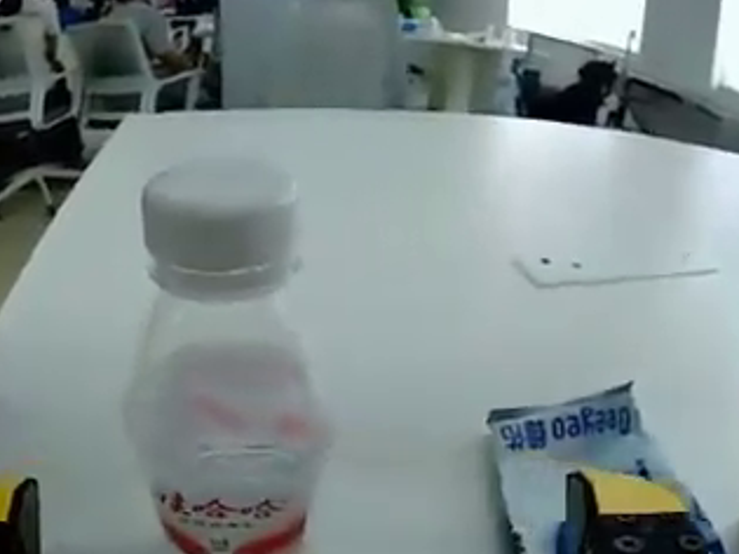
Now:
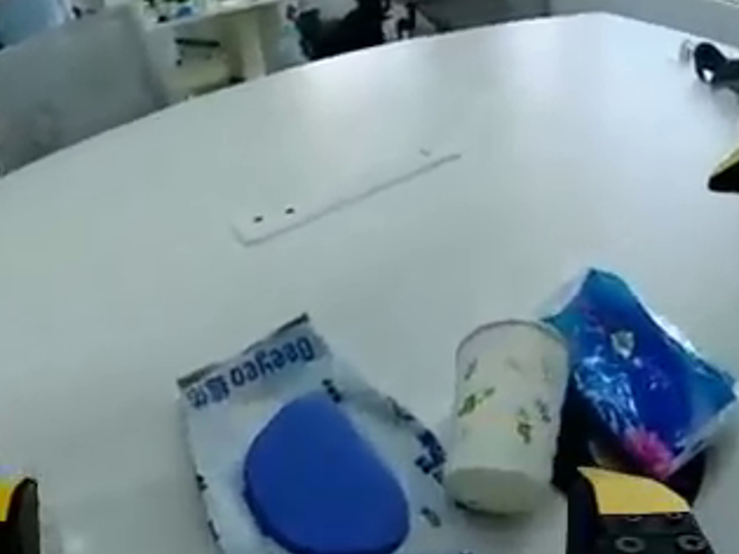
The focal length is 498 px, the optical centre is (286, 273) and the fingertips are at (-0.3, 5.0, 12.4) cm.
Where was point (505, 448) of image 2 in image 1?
out of view
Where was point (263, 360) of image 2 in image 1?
[588, 418]
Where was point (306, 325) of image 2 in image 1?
[629, 394]
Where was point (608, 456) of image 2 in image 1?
out of view
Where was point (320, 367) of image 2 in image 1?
[633, 443]
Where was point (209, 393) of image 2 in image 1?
[527, 437]
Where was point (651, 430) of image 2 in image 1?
out of view
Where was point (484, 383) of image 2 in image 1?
out of view
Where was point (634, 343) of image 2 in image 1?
out of view
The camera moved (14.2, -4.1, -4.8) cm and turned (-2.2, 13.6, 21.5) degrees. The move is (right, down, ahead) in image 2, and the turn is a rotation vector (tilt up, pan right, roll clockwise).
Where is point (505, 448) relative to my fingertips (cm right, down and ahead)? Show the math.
Same point in image 1: out of view, so can't triangulate
Depth ≈ 19.0 cm
Right of the camera ≈ 9.4 cm
Down from the camera ≈ 7.5 cm
Offset = (right, down, depth) − fingertips = (9.4, 7.5, 19.0) − (-0.3, 5.0, 12.4) = (9.7, 2.5, 6.6) cm
Is that point where the fingertips would close? no
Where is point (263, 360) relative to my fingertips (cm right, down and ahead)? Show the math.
Same point in image 1: (588, 418)
Lens distortion: too large to triangulate
Depth ≈ 32.0 cm
Right of the camera = (x − centre x) × depth ÷ focal length = (263 − 286) × 32.0 ÷ 498 = -1.5 cm
Down from the camera = (y − centre y) × depth ÷ focal length = (360 − 273) × 32.0 ÷ 498 = 5.6 cm
Offset = (right, down, depth) − fingertips = (-1.5, 5.6, 32.0) − (-0.3, 5.0, 12.4) = (-1.2, 0.6, 19.6) cm
Is that point where the fingertips would close? no
